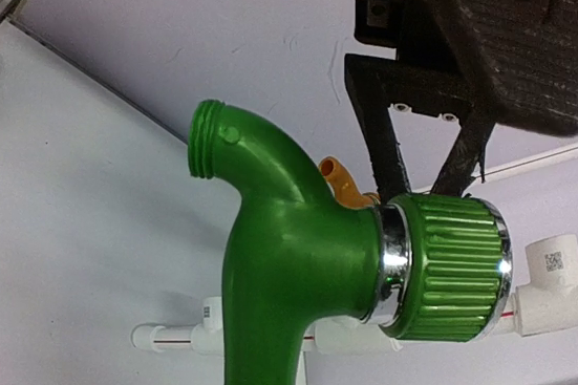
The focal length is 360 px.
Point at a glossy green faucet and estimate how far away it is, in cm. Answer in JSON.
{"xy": [301, 257], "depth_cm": 7.7}
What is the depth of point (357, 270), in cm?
7.7
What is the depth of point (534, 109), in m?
0.034
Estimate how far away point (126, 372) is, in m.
0.411
